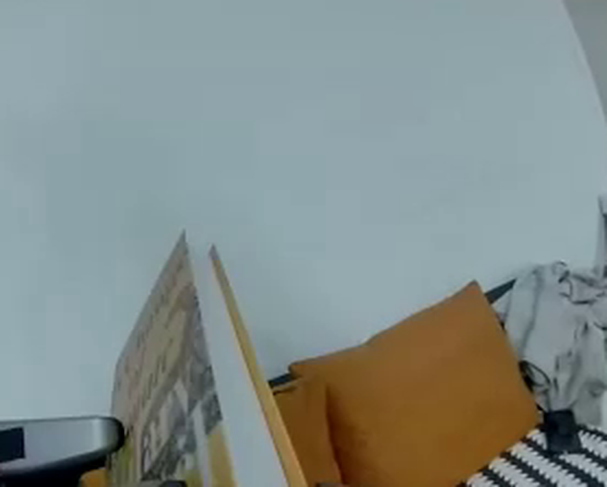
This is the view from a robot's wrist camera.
<question>Of the two, the surface at (101, 153) and the surface at (337, 234), which one is farther back?</question>
<answer>the surface at (337, 234)</answer>
<question>Estimate, in the real 3D scene, the distance from the surface at (453, 210) to the surface at (298, 226).</question>
<answer>43.4 centimeters</answer>
<question>Okay, the surface at (453, 210) versus the surface at (298, 226): which one's closer to the camera?</question>
<answer>the surface at (298, 226)</answer>
